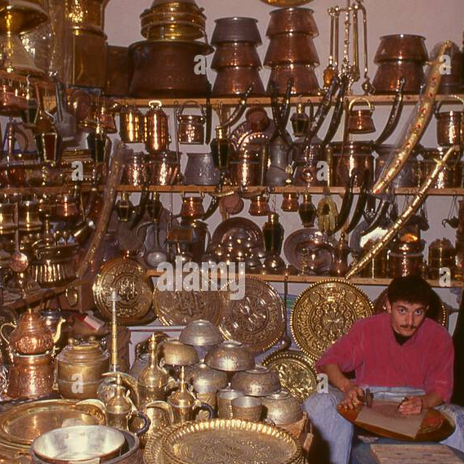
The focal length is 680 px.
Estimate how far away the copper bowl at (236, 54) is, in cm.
505.5
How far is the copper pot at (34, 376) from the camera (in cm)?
242.0
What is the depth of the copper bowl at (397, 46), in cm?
482.8
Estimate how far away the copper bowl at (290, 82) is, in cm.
499.6
